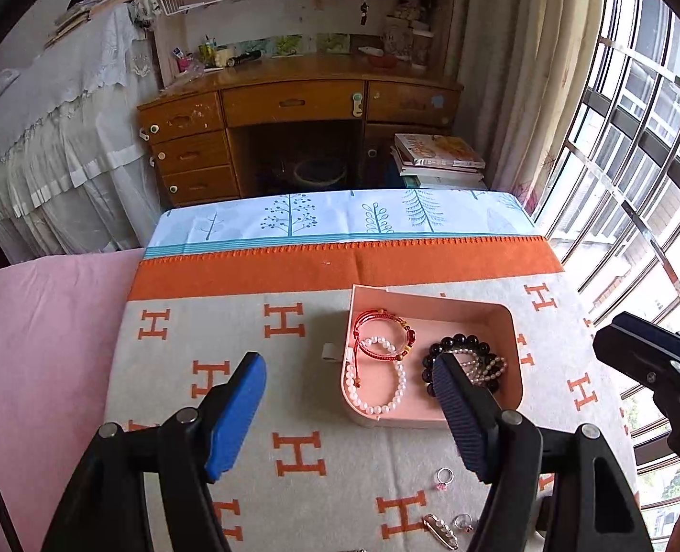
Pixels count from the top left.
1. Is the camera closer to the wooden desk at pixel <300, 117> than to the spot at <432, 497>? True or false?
false
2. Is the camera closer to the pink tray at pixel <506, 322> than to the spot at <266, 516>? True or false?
false
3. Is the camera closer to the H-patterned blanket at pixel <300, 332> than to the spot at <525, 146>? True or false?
true
